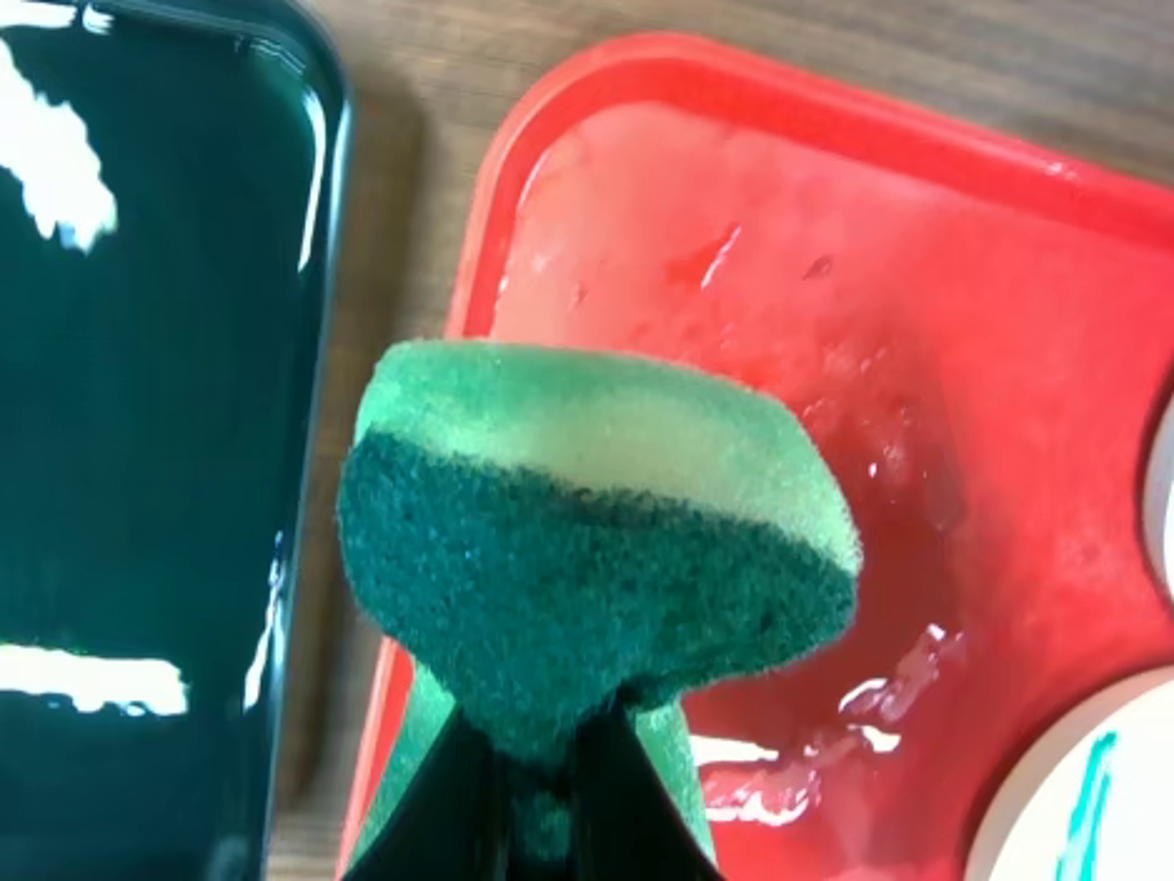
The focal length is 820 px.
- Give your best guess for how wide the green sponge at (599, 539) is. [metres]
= 0.048
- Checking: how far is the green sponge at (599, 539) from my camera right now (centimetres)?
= 7.2
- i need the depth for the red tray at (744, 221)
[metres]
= 0.230
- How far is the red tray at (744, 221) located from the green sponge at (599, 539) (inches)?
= 7.1
